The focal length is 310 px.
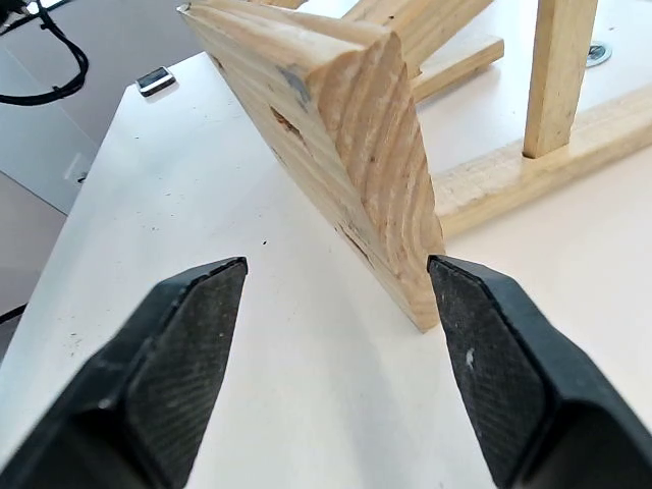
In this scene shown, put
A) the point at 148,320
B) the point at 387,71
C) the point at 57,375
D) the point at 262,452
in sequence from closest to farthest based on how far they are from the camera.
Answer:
the point at 148,320 → the point at 387,71 → the point at 262,452 → the point at 57,375

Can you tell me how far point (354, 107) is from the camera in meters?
0.083

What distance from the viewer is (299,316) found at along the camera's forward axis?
0.189 meters

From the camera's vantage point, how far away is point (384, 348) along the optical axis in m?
0.162

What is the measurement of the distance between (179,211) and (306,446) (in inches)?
10.20

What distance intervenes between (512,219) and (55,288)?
15.34 inches

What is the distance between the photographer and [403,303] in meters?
0.148

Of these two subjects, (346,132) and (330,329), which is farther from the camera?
(330,329)

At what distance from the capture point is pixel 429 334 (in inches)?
6.27

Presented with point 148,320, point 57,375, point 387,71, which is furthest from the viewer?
point 57,375

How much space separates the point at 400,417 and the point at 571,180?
0.571 feet

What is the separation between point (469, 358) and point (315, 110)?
0.243 ft

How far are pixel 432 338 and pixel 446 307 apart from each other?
0.075 m

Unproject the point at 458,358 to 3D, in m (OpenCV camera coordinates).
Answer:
(0.034, 0.028, 0.083)

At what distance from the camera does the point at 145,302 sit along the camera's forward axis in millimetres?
67

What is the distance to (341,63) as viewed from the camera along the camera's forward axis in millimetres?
75

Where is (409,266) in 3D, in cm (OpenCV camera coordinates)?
(3.1, 0.5, 12.8)

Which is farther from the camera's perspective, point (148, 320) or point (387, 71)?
point (387, 71)

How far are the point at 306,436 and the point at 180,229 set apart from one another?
0.225m

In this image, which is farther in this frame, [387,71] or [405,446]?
[405,446]

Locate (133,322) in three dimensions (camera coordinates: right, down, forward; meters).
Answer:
(-0.040, 0.014, 0.062)

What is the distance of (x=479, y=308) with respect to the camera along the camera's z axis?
0.228 ft

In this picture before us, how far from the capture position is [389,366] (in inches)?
6.12
